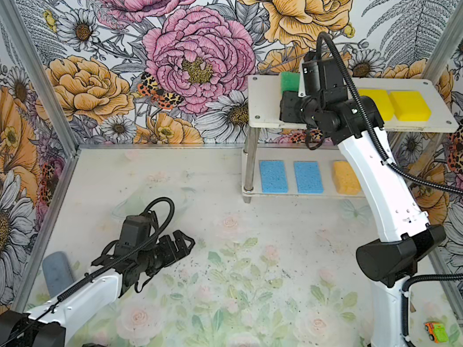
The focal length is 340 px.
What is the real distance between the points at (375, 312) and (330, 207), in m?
0.463
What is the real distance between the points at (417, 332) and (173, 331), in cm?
60.7
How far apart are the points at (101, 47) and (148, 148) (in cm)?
40.0
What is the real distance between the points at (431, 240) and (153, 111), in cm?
92.5
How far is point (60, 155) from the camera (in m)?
1.225
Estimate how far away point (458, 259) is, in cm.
94.5
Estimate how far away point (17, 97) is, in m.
0.954
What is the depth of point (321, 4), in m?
0.910
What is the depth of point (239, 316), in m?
0.851
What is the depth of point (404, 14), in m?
0.933
